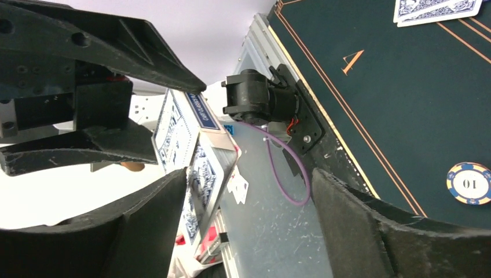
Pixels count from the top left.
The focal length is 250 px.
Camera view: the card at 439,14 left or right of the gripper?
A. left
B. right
B
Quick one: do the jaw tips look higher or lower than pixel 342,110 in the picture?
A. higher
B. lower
B
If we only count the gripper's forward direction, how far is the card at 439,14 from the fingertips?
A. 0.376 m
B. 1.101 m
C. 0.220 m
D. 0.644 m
C
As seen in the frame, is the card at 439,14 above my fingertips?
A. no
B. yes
B
